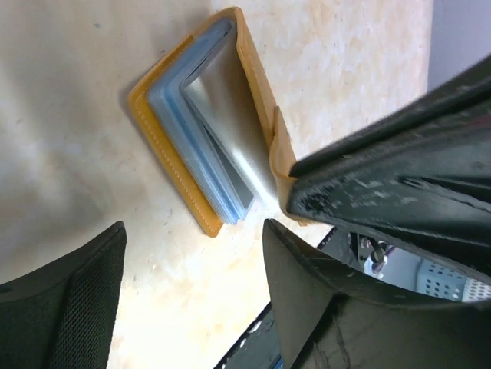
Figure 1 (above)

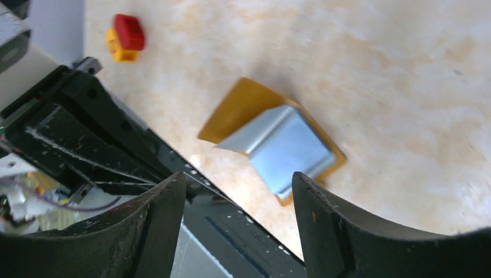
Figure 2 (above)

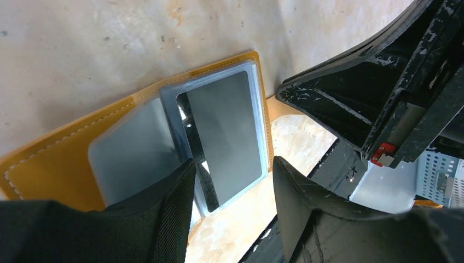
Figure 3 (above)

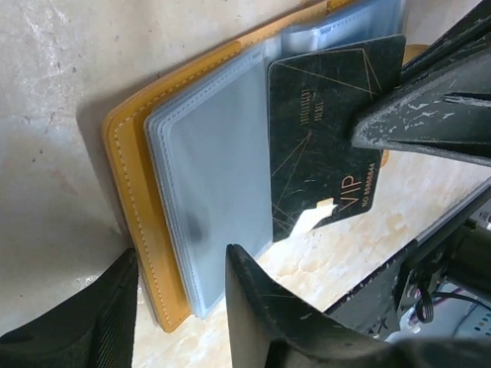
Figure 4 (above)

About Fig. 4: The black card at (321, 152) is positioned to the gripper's right.
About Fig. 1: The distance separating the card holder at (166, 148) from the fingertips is 43 mm.
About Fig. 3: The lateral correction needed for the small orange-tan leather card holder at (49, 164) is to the left.
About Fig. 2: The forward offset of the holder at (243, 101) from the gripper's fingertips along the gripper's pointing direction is 127 mm.
